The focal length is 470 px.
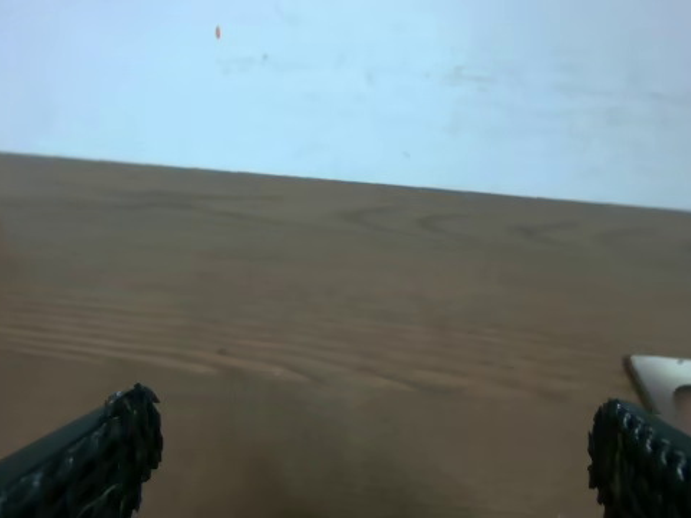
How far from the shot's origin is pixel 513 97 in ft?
1.72

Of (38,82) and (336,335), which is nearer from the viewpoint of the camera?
(336,335)

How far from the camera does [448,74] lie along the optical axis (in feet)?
1.70

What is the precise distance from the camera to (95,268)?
416 millimetres

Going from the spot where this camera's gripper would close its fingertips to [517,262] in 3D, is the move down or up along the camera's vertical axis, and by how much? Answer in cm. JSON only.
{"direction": "up", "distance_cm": 3.0}

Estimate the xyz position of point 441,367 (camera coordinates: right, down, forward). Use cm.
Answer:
(6.9, 7.8, 33.1)

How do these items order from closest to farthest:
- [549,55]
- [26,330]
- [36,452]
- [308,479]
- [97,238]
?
[36,452]
[308,479]
[26,330]
[97,238]
[549,55]

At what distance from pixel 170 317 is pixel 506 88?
424 millimetres

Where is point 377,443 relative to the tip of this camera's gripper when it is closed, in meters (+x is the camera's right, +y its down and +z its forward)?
(0.014, 0.076, 0.182)

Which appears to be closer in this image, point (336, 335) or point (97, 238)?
point (336, 335)

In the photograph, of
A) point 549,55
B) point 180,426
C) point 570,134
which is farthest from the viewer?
point 570,134

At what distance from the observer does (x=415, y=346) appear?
34.9 centimetres

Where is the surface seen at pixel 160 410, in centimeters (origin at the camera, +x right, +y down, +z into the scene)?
(-11.3, 9.3, 29.3)

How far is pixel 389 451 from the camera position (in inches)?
10.78

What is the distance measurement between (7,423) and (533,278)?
1.342ft

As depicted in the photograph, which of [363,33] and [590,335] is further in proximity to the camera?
[363,33]

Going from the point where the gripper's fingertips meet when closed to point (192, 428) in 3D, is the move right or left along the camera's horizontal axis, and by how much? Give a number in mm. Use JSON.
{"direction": "left", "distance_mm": 96}

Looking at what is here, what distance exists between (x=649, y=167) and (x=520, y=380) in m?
0.39

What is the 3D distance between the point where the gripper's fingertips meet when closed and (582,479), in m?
0.23

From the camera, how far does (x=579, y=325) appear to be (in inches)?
14.80

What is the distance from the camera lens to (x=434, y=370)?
1.076ft

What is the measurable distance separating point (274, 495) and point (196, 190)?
39.1 centimetres

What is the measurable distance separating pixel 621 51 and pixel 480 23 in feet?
0.52

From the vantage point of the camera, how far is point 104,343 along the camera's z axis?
34.1 cm

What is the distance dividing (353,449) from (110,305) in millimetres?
226

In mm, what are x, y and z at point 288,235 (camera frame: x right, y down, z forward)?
(-56, -24, 478)

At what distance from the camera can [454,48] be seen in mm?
502
